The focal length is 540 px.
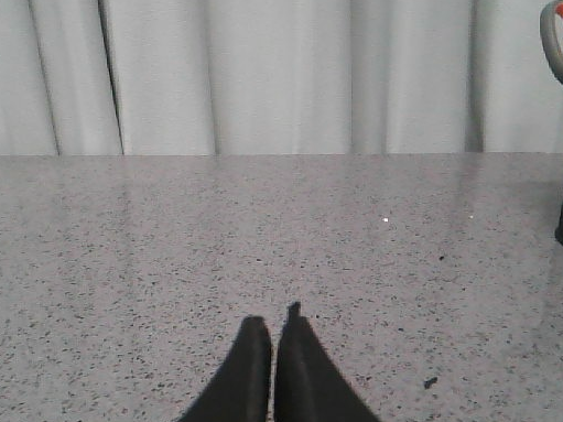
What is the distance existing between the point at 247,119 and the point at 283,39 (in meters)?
0.100

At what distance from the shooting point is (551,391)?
0.821 ft

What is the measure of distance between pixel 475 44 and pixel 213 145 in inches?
12.51

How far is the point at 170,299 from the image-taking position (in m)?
0.324

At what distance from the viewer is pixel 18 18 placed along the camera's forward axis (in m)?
0.555

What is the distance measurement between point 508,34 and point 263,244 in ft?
1.265

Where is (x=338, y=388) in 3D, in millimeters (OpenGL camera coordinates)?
(9, -27, -85)

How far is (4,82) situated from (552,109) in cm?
59.7

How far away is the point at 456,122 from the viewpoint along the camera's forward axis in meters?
0.627

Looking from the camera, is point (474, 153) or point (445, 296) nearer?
point (445, 296)

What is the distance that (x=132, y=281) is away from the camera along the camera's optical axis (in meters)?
0.344

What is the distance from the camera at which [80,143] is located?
0.611m

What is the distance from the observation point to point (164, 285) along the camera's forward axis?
33.8cm

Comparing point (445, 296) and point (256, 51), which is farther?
point (256, 51)

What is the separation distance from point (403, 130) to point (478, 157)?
0.087m

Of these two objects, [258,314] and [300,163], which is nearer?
[258,314]

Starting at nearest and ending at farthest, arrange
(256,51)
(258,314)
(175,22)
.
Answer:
(258,314) → (175,22) → (256,51)

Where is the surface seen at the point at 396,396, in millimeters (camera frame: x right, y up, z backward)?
(51, -83, -247)

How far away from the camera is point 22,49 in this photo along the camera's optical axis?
566 millimetres

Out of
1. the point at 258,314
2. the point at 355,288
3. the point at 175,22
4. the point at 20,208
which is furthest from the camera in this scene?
the point at 175,22

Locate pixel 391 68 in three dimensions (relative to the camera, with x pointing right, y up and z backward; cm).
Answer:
(12.1, 15.6, -59.6)

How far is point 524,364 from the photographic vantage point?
26.9 centimetres

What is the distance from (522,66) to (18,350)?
1.837 ft
